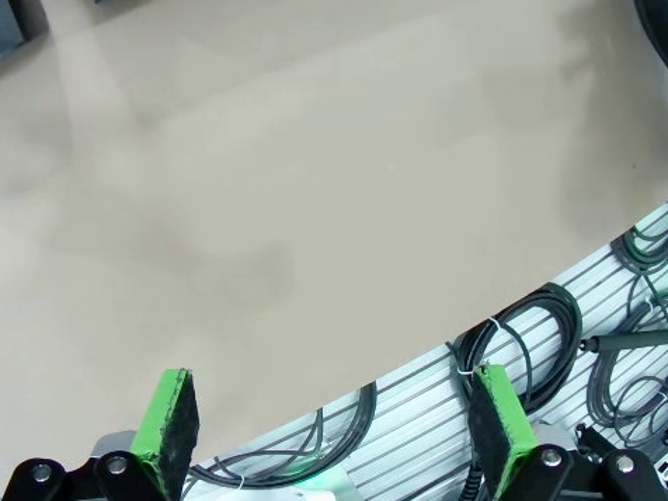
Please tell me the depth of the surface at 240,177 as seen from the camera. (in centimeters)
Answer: 29.9 centimeters
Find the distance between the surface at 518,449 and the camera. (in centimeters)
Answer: 9.8 centimeters
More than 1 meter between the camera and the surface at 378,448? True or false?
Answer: false
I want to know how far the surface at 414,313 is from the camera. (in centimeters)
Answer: 35.8 centimeters
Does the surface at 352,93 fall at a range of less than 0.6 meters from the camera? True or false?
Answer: true
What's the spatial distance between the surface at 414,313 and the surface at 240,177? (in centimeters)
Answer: 15.6 centimeters
